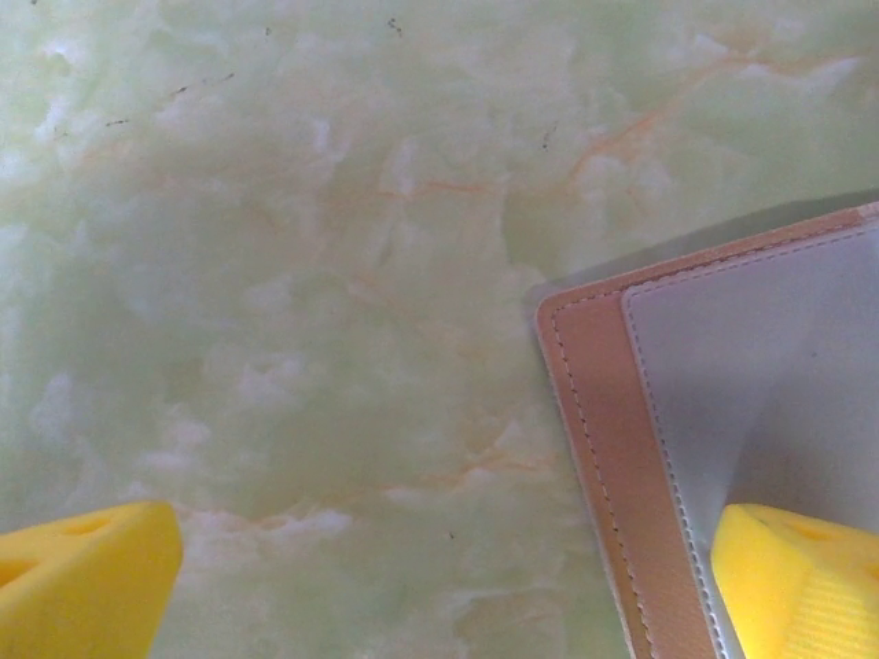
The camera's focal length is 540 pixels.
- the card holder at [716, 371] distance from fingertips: 2.2 inches
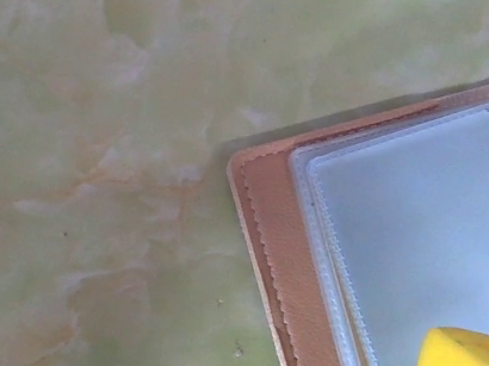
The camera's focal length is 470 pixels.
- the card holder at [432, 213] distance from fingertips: 2.9 inches
